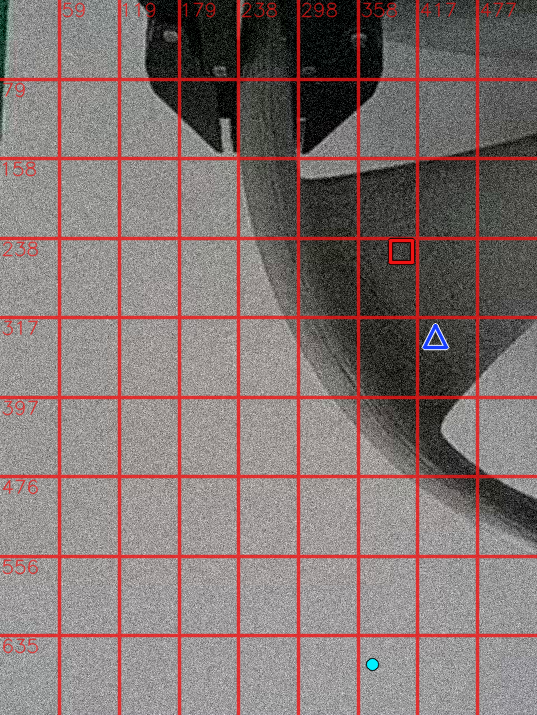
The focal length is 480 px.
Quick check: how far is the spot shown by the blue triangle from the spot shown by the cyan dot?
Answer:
22.1 cm
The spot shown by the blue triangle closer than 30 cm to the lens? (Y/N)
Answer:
Y
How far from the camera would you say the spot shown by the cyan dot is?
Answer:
27.4 cm
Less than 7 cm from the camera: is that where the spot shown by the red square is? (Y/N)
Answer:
N
